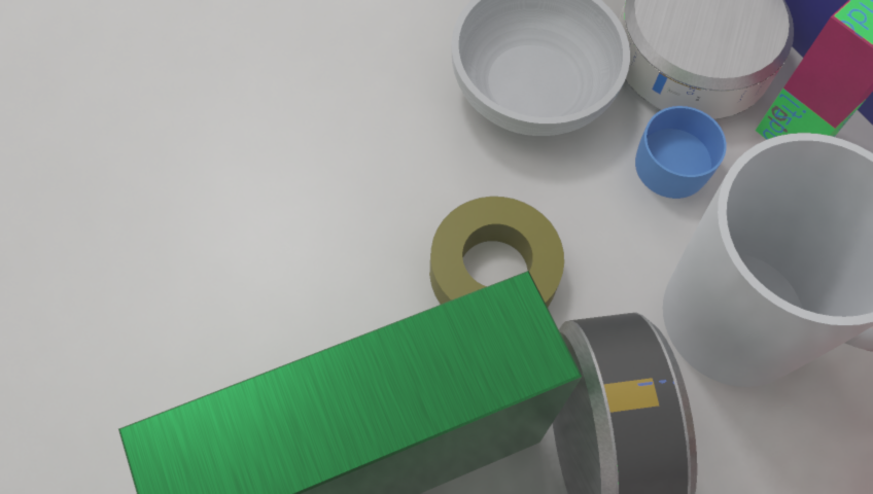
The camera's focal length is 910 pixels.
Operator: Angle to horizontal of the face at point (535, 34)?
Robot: 35°
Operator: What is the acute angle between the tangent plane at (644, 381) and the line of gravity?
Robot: 82°
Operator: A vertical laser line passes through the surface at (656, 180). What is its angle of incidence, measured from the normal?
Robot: 87°
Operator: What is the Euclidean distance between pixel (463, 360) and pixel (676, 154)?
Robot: 8.0 inches
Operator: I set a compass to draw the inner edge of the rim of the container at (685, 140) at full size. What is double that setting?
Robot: 1.5 inches
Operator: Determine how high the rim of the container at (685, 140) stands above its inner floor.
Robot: 0.7 inches
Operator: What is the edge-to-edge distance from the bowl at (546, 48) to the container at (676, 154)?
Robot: 0.8 inches
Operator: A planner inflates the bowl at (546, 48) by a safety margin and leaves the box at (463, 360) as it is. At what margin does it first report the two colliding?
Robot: 4.2 inches
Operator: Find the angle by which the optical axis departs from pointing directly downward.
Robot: 25°
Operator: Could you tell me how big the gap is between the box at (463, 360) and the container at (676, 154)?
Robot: 4.5 inches
